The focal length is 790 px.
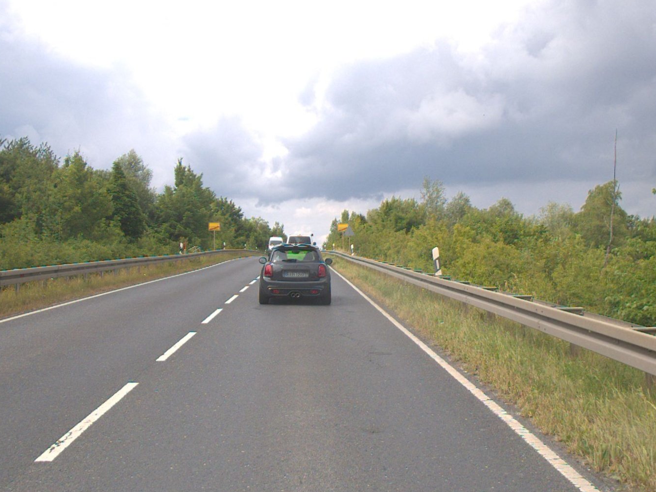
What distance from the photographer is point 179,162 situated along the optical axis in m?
79.1

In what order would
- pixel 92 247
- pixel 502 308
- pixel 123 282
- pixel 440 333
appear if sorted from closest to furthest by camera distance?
pixel 502 308, pixel 440 333, pixel 123 282, pixel 92 247

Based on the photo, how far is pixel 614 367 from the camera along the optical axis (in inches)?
325

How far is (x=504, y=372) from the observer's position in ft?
27.8

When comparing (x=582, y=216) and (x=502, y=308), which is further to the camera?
(x=582, y=216)

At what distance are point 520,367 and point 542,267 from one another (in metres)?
10.1

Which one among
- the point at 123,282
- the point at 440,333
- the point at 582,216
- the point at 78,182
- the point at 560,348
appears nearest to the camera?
the point at 560,348

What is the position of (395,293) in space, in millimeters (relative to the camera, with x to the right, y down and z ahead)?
(1706, 1154, 20152)

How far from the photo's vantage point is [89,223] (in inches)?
1477

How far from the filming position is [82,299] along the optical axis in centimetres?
1931

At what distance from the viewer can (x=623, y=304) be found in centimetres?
1091

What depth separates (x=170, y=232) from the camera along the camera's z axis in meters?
73.2

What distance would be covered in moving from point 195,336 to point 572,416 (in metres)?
7.25

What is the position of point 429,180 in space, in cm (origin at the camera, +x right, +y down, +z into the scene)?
(907, -555, 7088)

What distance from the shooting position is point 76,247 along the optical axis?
34817 millimetres

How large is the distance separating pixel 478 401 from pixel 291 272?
1117cm

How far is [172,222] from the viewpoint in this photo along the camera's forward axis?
72337mm

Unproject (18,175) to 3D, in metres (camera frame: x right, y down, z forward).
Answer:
(-28.26, -6.15, 71.55)

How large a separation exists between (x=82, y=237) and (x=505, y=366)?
97.5 ft

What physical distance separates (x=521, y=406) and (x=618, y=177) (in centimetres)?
1376

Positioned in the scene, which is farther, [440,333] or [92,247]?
[92,247]

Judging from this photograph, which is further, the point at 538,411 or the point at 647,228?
the point at 647,228

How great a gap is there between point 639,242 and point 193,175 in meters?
65.7
